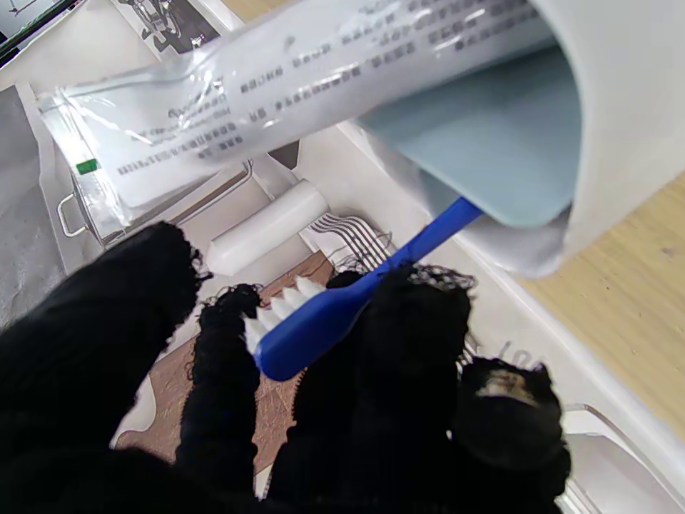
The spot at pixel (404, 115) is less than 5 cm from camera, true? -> No
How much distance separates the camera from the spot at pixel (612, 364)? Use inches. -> Roughly 13.4 in.
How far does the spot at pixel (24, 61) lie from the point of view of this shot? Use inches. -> 32.3 in or so.
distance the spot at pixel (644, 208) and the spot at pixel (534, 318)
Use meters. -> 0.219 m or so.
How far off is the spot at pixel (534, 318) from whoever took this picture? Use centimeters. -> It's about 41.4 cm away.
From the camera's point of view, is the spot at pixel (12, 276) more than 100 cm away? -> No
